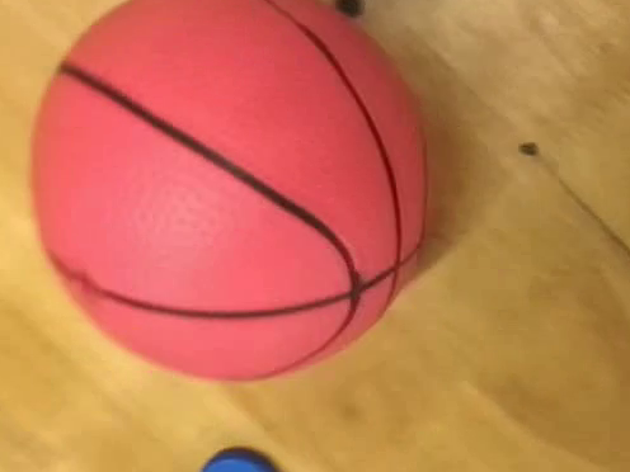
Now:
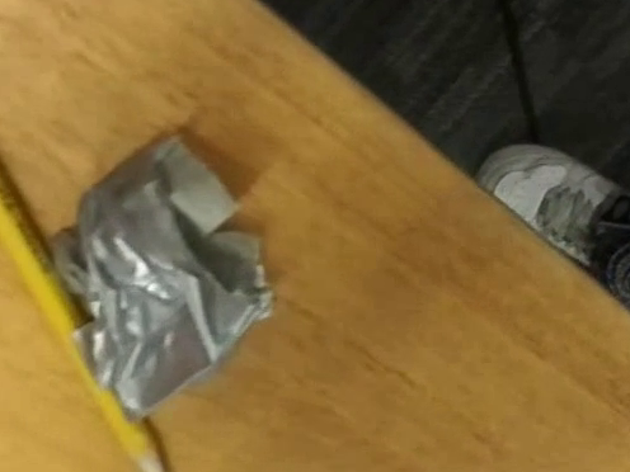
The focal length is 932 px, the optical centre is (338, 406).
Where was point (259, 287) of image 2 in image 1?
out of view
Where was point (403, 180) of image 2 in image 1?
out of view
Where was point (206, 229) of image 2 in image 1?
out of view
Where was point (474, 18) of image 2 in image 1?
out of view
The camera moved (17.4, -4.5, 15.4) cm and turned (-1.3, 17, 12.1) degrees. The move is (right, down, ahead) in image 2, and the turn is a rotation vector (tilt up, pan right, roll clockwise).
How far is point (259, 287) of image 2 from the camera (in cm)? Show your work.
Same point in image 1: out of view, so can't triangulate
Estimated depth ≈ 20.4 cm
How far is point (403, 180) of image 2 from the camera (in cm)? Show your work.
Same point in image 1: out of view, so can't triangulate
Estimated depth ≈ 21.4 cm
